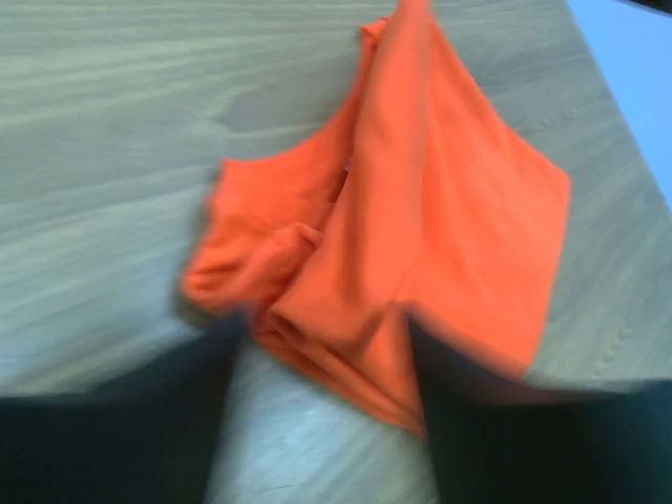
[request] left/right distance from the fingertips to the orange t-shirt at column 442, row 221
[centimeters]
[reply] The TCP must translate sideways to align with the orange t-shirt at column 442, row 221, by 6.9 centimeters right.
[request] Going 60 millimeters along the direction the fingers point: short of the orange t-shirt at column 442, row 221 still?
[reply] yes
